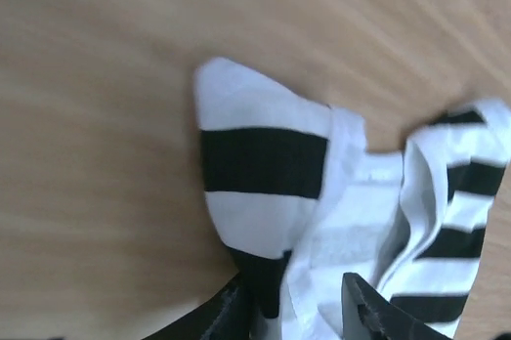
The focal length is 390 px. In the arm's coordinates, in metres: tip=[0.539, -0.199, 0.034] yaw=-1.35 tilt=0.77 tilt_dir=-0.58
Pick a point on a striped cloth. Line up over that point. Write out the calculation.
Striped cloth: pixel (308, 209)
Where the gripper would land: (296, 273)
Error right in the picture: about 0.001 m
Error up in the picture: about 0.028 m
Picture right, in the arm's axes = (cos(yaw), sin(yaw)) = (cos(-1.35), sin(-1.35)) = (0.219, -0.976)
Picture up, in the arm's axes = (-sin(yaw), cos(yaw)) = (0.976, 0.219)
Move = error right * picture right + error up * picture up = 0.001 * (0.219, -0.976) + 0.028 * (0.976, 0.219) = (0.028, 0.005) m
Target = tip + move = (0.539, -0.199) + (0.028, 0.005) = (0.567, -0.194) m
Length of the move = sqrt(0.028^2 + 0.005^2) = 0.028 m
Already lined up (within 0.02 m)? 0.028 >= 0.02, so no
